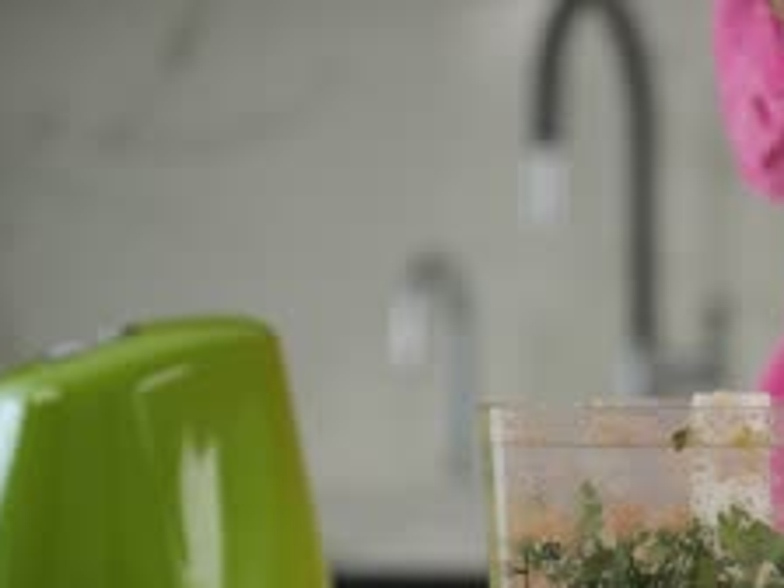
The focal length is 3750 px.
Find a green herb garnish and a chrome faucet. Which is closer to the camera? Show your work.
Green herb garnish: pixel (733, 568), depth ≈ 91.1 cm
Chrome faucet: pixel (442, 341), depth ≈ 274.1 cm
Comparison: 91.1 < 274.1
Closer to the camera: green herb garnish
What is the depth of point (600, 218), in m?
2.71
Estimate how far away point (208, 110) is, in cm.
278.0
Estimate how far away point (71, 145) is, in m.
2.81
